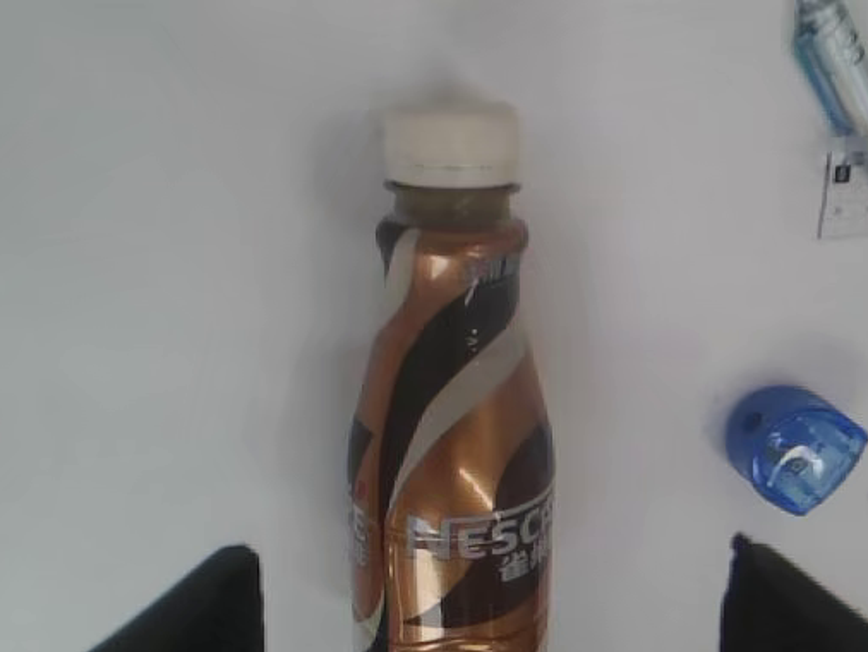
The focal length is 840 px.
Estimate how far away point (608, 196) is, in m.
0.239
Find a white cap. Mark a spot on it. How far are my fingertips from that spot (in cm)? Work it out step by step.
Where the fingertips would meet: pixel (496, 605), depth ≈ 12.0 cm
White cap: pixel (450, 144), depth ≈ 18.5 cm
Forward = object depth - fingertip depth = 18.5 - 12.0 = 6.5 cm
Right of the fingertips ≈ -0.9 cm
Down from the fingertips ≈ -8.4 cm
Total distance = √(forward² + right² + down²) = √(6.5² + (-0.9)² + (-8.4)²) = 10.7 cm
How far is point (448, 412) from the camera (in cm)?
20.2
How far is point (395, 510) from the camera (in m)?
0.208
